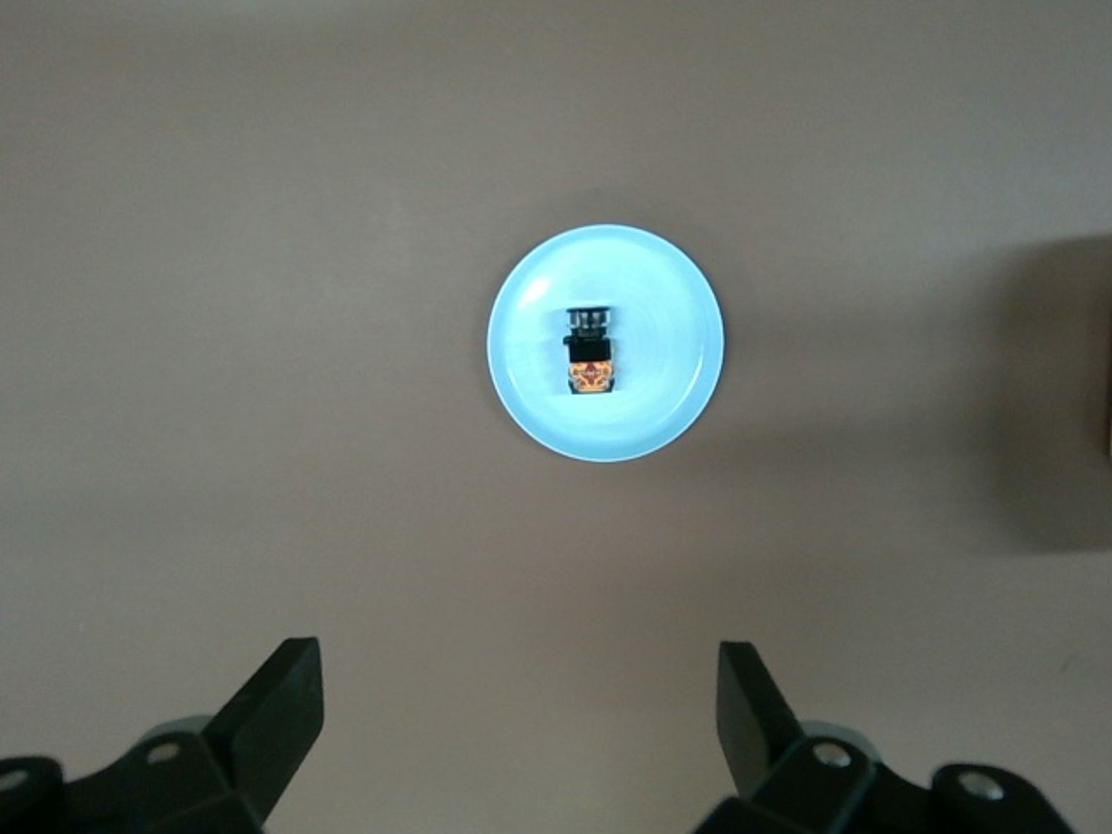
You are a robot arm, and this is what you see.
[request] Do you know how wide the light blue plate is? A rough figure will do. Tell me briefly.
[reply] Around 0.19 m, I'd say.
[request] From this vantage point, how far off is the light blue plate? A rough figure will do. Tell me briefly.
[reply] The depth is 0.53 m.
